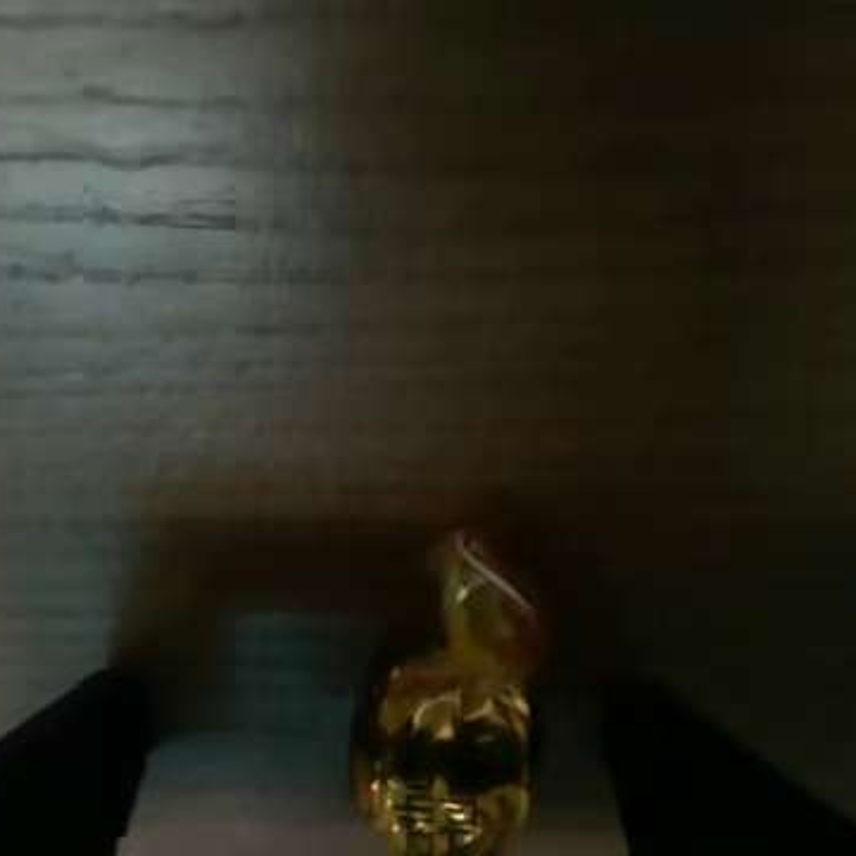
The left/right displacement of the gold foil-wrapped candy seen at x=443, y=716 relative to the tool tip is 0.6 centimetres to the right.
